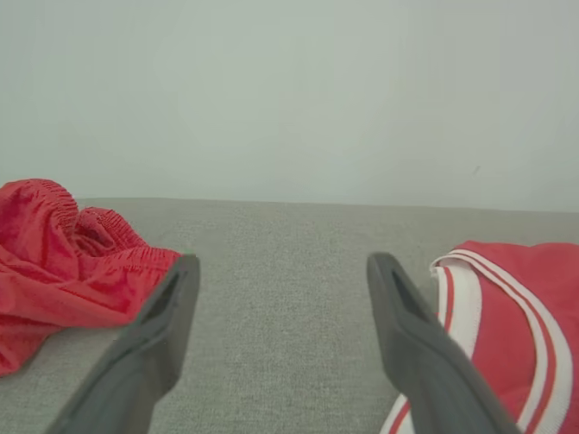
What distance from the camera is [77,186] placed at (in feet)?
2.083

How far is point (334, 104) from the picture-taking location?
0.596 metres

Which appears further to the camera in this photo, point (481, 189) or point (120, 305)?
point (481, 189)

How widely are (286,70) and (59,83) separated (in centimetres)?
31.5

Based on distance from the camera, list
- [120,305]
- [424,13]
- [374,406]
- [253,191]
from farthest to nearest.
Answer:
[253,191] → [424,13] → [120,305] → [374,406]

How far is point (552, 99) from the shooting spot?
59.5cm

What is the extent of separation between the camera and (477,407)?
65 millimetres

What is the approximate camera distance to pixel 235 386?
8.99 inches

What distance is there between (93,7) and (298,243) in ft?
1.414

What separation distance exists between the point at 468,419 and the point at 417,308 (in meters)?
0.028

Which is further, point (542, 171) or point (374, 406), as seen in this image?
point (542, 171)

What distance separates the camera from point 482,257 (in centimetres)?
25.6

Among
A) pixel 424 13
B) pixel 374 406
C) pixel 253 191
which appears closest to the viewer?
pixel 374 406

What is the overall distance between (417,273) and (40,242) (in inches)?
10.93

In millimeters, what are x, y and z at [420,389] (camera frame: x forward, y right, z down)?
(75, 25, 32)

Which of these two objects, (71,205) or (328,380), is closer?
(328,380)

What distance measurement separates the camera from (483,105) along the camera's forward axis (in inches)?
23.52

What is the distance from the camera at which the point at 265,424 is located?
0.210 m

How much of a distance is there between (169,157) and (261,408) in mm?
475

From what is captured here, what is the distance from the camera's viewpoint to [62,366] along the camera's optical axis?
0.238 meters

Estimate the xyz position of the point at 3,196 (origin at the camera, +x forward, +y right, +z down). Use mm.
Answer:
(283, -200, -15)

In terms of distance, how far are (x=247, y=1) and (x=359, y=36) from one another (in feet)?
0.496

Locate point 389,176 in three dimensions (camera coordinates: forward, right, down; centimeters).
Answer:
(63.4, 15.1, -6.0)
